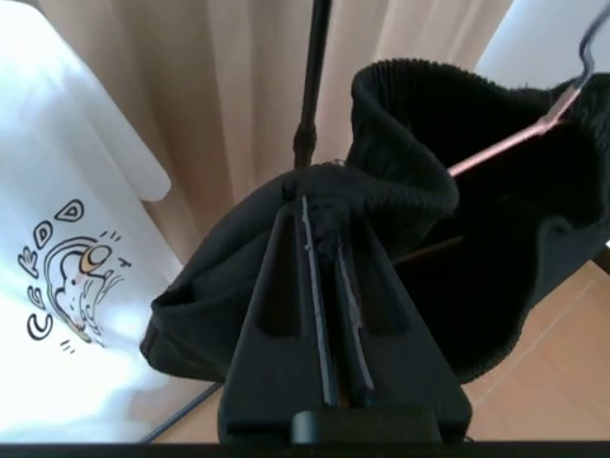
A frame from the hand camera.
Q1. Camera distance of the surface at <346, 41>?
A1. I'd estimate 81.9 cm.

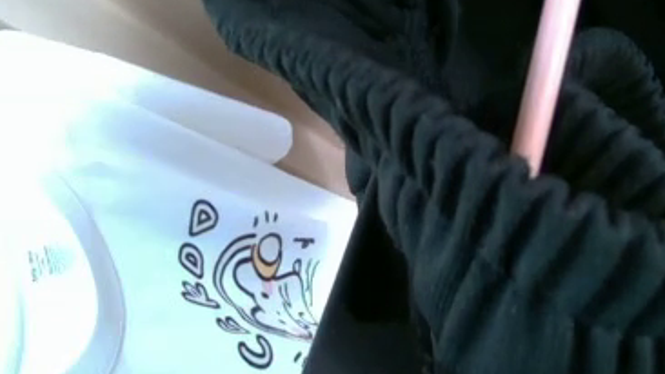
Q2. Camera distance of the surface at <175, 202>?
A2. I'd estimate 52.7 cm.

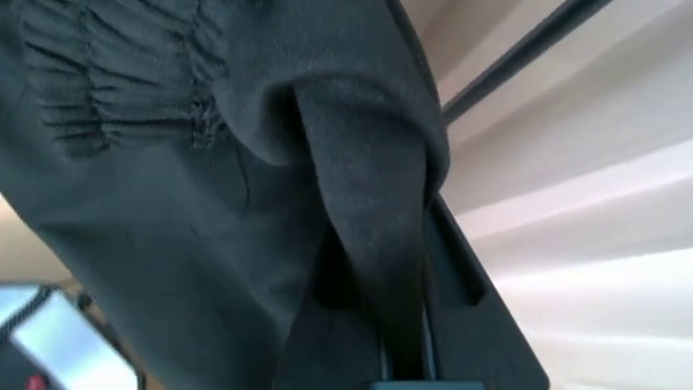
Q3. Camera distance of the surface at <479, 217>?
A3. I'd estimate 86.1 cm.

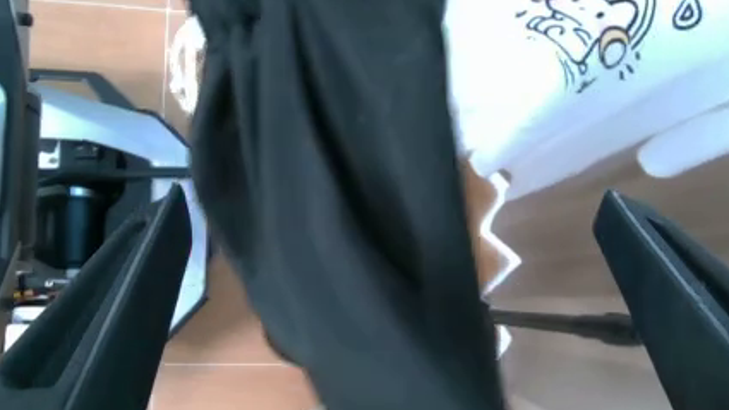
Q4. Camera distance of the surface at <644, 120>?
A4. I'd estimate 64.5 cm.

